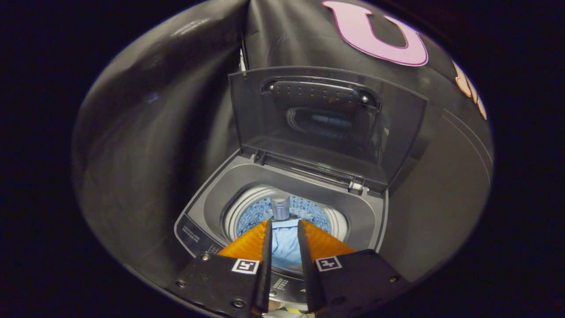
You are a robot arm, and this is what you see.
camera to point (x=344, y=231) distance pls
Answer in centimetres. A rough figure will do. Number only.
26
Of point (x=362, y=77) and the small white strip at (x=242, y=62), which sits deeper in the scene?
small white strip at (x=242, y=62)
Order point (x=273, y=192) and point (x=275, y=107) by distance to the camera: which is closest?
point (x=275, y=107)
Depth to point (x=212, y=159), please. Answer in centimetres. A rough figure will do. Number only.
41
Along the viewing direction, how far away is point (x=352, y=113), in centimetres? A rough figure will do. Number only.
17
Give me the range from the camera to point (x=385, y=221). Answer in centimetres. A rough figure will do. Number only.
18
